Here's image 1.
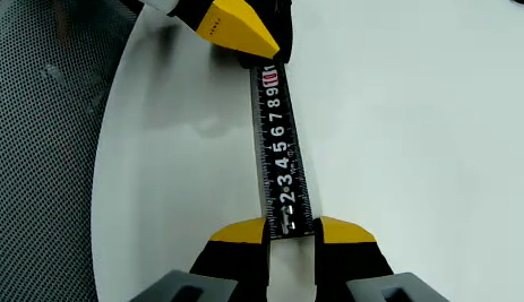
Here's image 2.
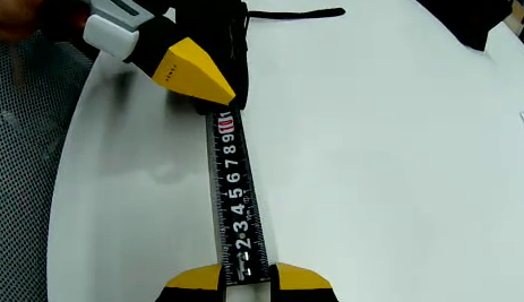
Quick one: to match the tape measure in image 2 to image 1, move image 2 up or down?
up
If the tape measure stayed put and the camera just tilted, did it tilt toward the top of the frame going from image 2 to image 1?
no
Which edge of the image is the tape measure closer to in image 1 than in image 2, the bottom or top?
top
